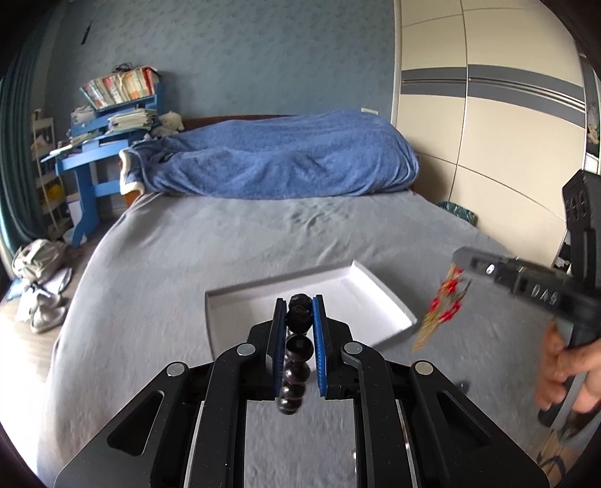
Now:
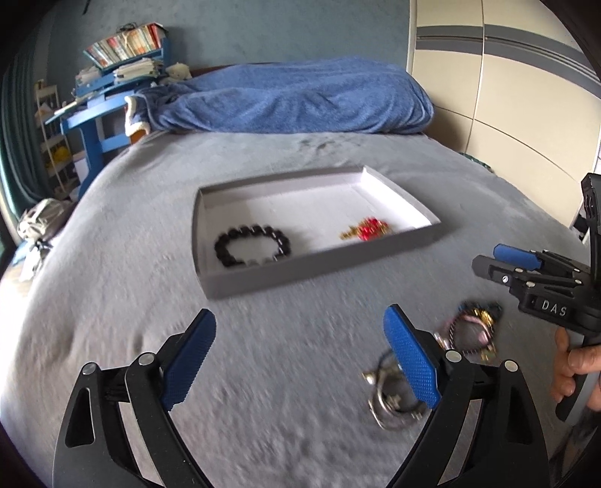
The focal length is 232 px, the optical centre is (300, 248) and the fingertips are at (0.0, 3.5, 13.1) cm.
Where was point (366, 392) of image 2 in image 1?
[353, 463]
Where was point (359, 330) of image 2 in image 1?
[346, 420]
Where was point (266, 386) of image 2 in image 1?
[284, 463]
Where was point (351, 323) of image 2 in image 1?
[341, 416]
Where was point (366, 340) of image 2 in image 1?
[351, 428]
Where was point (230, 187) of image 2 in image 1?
[233, 290]
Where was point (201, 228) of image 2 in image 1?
[212, 332]
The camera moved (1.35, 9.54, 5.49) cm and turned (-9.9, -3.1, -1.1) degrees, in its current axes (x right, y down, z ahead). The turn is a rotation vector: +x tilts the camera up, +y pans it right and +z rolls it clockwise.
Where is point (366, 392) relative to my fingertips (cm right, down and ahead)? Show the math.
Match in image 1: (353, 463)
Lens distortion: too large to triangulate
Depth by eye ≈ 14.4 cm
Right of the camera ≈ 4.9 cm
Down from the camera ≈ 10.7 cm
From the fingertips = (right, down, depth) − fingertips = (4.9, 10.7, 14.4) − (0.0, 3.5, 13.1) = (4.9, 7.2, 1.3) cm
If I closed now, would that point be between the fingertips? no
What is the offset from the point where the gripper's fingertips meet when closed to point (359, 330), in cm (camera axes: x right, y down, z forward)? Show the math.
Match in image 1: (346, 420)
Lens distortion: too large to triangulate
Depth by eye ≈ 18.8 cm
Right of the camera ≈ 5.1 cm
Down from the camera ≈ 7.1 cm
From the fingertips = (right, down, depth) − fingertips = (5.1, 7.1, 18.8) − (0.0, 3.5, 13.1) = (5.1, 3.6, 5.7) cm
If I closed now, would that point be between the fingertips? no
